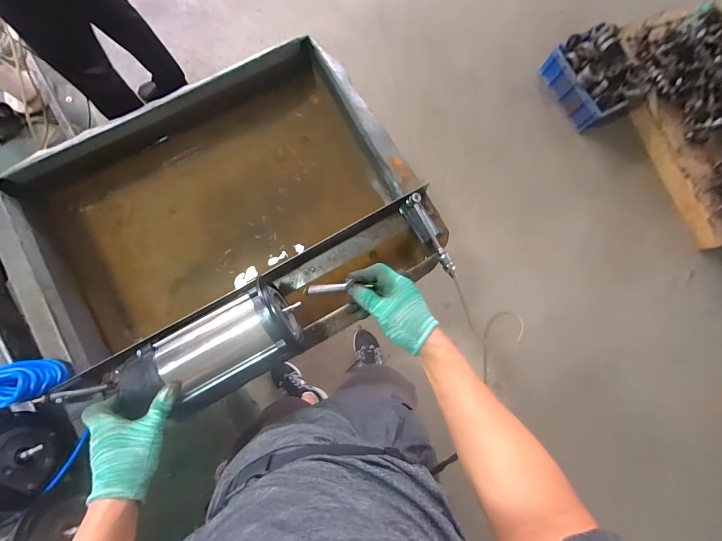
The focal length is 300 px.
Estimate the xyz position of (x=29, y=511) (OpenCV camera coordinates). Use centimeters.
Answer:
(-47.1, 34.3, 43.4)

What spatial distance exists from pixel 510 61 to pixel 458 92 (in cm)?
30.9

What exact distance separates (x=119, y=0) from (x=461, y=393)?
5.045 ft

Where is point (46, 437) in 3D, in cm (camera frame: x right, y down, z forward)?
(-52.8, 28.0, 51.2)

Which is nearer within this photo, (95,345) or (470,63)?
(95,345)

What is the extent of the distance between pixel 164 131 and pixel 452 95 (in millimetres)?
1184

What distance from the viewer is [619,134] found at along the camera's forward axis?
141.5cm

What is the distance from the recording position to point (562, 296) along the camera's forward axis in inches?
56.28

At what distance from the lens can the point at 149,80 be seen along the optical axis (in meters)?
1.296

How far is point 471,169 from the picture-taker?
1.466 m

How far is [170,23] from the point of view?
1457mm

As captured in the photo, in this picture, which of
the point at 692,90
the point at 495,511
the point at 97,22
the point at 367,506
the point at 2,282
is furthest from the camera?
the point at 692,90

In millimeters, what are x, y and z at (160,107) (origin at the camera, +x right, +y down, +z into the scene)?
(-419, -342, 637)

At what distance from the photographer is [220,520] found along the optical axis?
0.305m

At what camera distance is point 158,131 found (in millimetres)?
678

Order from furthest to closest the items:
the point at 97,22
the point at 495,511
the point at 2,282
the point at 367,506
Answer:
1. the point at 97,22
2. the point at 2,282
3. the point at 495,511
4. the point at 367,506

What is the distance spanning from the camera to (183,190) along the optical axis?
2.463 feet

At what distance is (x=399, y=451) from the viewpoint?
40.6cm

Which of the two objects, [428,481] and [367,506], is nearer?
[367,506]

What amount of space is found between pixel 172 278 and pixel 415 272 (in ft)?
1.909

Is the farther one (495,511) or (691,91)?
(691,91)

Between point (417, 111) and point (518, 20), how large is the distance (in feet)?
1.931

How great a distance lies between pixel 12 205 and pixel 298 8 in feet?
4.909
